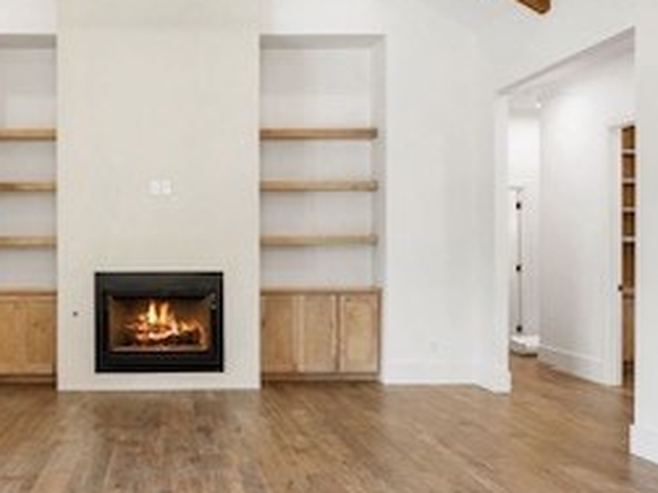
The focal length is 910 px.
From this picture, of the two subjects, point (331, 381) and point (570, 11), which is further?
point (331, 381)

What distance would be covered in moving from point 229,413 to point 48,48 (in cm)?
385

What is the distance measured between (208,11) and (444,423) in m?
3.89

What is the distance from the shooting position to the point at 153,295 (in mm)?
7549

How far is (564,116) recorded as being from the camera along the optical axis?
944cm

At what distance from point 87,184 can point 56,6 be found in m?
1.59

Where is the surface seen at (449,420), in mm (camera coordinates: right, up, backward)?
(805, -1214, -6580)

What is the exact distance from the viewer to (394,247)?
8236mm

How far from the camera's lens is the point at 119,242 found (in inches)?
299

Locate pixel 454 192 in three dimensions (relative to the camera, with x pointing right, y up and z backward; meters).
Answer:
(1.06, 0.47, -8.32)

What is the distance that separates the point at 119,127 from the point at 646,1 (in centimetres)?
411

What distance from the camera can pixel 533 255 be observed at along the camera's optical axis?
12093 mm

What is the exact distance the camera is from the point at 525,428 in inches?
251

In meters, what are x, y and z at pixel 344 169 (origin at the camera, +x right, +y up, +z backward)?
(0.11, 0.71, -8.58)

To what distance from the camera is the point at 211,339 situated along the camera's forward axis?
7644mm

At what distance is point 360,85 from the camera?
340 inches

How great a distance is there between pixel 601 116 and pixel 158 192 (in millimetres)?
4081

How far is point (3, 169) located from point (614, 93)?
5.48m

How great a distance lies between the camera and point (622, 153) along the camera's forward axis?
8.69m

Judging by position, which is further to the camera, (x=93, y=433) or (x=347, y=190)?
(x=347, y=190)
